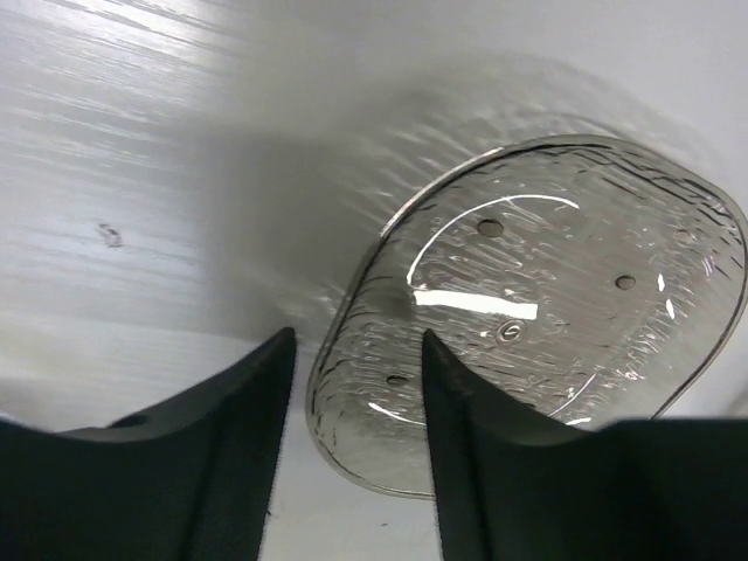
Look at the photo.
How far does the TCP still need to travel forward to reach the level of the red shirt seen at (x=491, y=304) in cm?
This image doesn't seem to have a red shirt in it.
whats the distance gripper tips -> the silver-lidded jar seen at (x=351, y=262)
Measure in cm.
I can't find the silver-lidded jar in this picture.
Give a pixel on a grey dish, and its distance along the optical axis in cm.
(x=549, y=292), 15.2 cm
